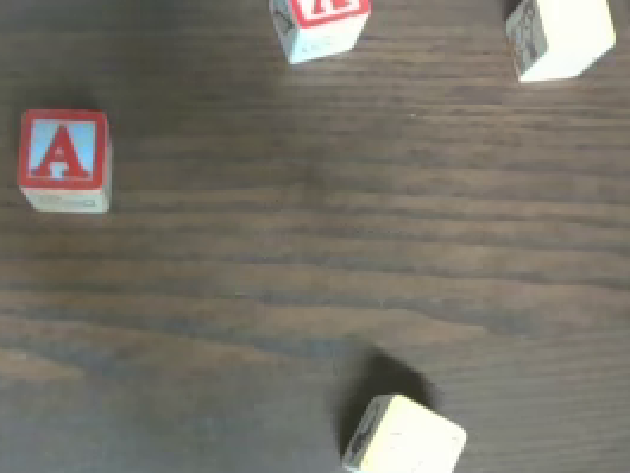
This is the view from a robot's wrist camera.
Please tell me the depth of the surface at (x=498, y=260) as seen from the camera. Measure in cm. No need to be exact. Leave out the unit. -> 33
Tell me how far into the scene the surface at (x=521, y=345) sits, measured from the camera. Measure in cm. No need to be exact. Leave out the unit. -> 32
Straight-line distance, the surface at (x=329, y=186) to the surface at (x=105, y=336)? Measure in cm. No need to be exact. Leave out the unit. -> 11
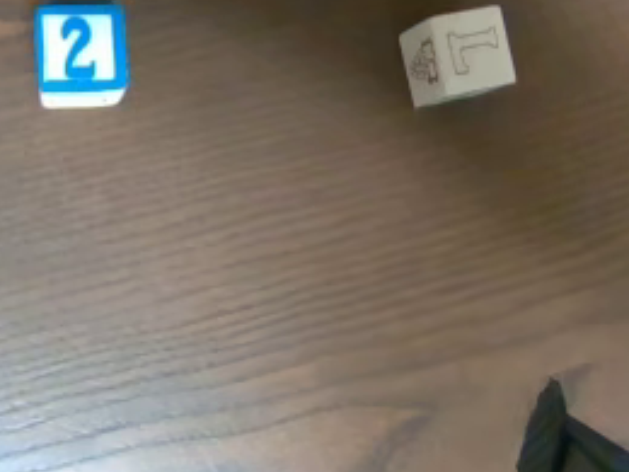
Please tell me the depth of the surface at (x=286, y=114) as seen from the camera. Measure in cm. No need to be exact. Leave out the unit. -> 31
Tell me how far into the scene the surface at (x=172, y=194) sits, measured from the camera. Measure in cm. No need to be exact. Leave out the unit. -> 29
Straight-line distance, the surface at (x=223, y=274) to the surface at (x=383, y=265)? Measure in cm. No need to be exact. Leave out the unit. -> 7
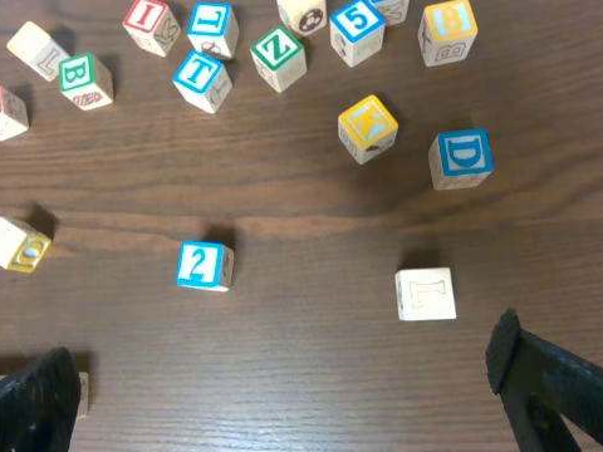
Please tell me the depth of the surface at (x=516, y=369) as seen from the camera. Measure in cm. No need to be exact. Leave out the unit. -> 9
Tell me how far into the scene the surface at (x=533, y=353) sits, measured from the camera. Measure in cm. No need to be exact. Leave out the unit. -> 8
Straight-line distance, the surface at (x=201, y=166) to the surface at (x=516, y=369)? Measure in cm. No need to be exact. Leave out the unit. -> 27
